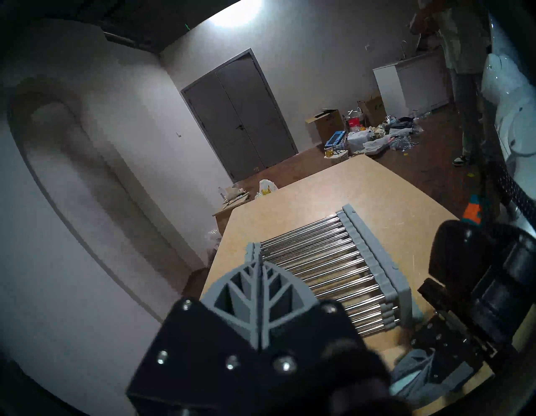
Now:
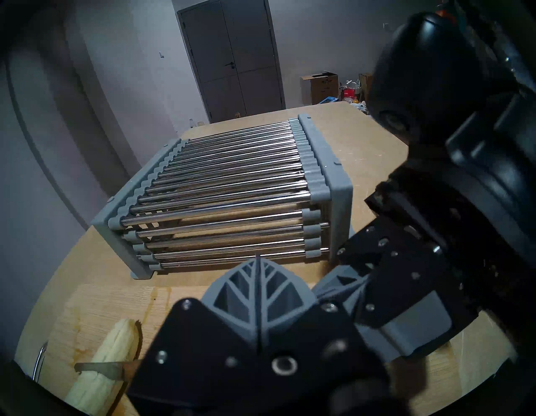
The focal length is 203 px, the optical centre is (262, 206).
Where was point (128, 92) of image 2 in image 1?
[161, 178]
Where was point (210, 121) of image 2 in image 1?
[234, 181]
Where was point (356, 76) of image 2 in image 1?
[356, 104]
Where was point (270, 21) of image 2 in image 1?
[264, 79]
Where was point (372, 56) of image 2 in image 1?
[364, 80]
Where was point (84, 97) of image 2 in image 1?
[122, 190]
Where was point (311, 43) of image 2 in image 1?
[306, 88]
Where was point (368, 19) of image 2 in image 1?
[350, 47]
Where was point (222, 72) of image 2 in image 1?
[234, 136]
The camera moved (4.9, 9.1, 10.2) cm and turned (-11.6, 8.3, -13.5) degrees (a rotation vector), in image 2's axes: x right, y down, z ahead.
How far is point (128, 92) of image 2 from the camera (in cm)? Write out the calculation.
Match in image 1: (161, 178)
Lens distortion: too large to triangulate
Estimated depth ≈ 164.3 cm
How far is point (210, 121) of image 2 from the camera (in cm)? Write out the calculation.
Match in image 1: (234, 181)
Lens distortion: small
Without the rotation = (234, 181) rotated by (11.6, -8.3, 13.5) degrees = (213, 126)
Disparity in y = 126 - 121 = 5 px, too small to triangulate
Estimated depth ≈ 409.8 cm
